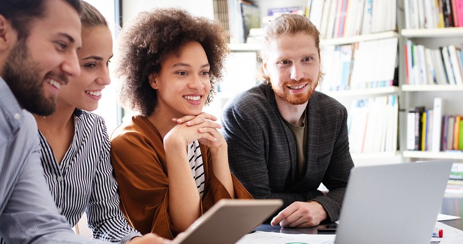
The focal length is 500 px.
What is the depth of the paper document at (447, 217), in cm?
161.2
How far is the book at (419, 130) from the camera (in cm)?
303.7
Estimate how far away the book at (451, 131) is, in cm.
299.6
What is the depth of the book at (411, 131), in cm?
304.7
